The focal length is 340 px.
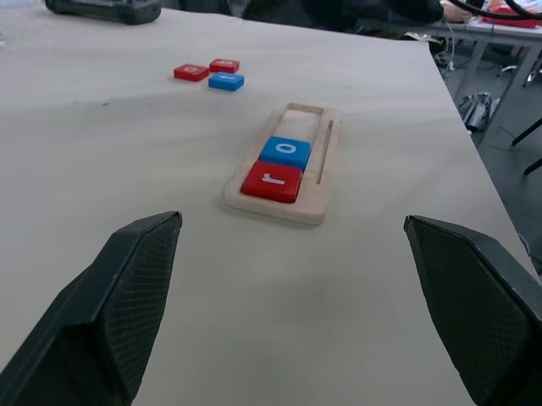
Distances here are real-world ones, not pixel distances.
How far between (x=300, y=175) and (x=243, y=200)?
0.144 ft

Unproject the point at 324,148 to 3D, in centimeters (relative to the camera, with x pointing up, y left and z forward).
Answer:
(4.6, -4.3, 27.6)

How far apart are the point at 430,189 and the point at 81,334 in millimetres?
249

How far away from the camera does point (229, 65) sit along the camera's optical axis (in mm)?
405

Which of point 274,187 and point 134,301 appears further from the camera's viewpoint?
point 274,187

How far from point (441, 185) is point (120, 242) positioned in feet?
0.81

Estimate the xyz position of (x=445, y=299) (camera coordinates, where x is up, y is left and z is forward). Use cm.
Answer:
(-2.4, -4.2, 8.2)

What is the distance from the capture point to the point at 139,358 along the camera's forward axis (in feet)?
0.23

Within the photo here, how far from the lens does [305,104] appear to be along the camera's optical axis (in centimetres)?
34.4

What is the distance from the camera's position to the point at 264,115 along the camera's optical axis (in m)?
0.33

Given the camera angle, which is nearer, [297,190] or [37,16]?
[297,190]

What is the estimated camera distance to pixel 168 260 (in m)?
0.09

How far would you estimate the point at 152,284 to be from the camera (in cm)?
7.8

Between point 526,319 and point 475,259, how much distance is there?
1.4 cm

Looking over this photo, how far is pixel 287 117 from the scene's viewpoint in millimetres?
329

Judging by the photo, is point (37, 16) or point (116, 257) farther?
point (37, 16)

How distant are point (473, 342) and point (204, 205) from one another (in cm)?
16.9

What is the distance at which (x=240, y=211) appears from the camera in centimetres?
21.1

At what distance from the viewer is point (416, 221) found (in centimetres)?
9.7

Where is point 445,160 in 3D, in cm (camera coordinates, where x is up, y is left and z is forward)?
(3.9, -15.1, 29.1)

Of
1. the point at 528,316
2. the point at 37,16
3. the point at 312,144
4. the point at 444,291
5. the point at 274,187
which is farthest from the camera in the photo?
the point at 37,16

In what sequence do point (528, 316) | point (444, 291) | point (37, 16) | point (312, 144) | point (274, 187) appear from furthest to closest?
point (37, 16) → point (312, 144) → point (274, 187) → point (444, 291) → point (528, 316)

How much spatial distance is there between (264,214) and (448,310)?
141mm
